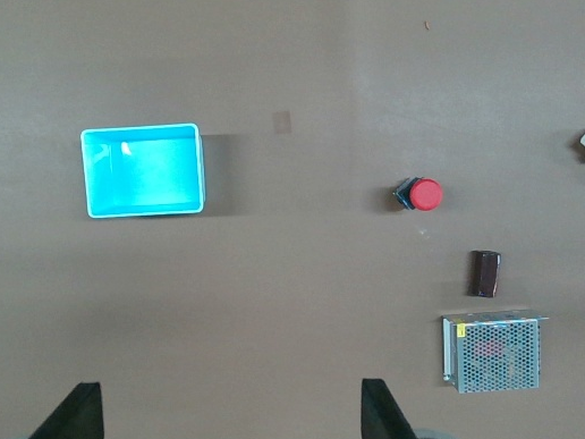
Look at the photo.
Operator: Which way should the red button at (x=425, y=194) slide to get closer to the centre of the photo, left or right?
Robot: Left
Operator: If the robot kept only the left half of the image, would the part of the cyan plastic tray at (x=143, y=171) still be visible?
Robot: Yes
Operator: Does moving the red button at (x=425, y=194) to the image centre require decreasing its x-coordinate?
Robot: Yes
